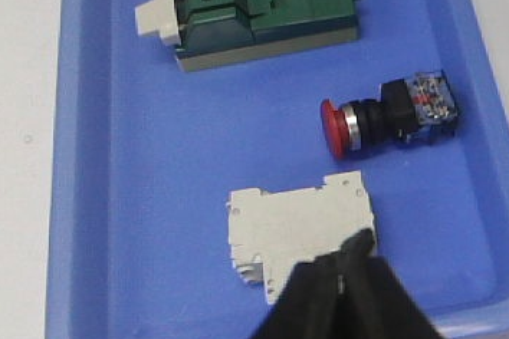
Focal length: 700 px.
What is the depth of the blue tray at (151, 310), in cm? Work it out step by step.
Physical span ~ 25.8 cm
Opposite edges: (54, 165), (495, 91)
Apparent span = sqrt((495 - 54)**2 + (165 - 91)**2) = 447 px
Depth = focal length * physical span / apparent span = 700 * 25.8 / 447 = 40.4 cm
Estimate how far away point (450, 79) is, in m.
0.435
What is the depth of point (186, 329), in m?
0.384
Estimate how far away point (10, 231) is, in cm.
42.3
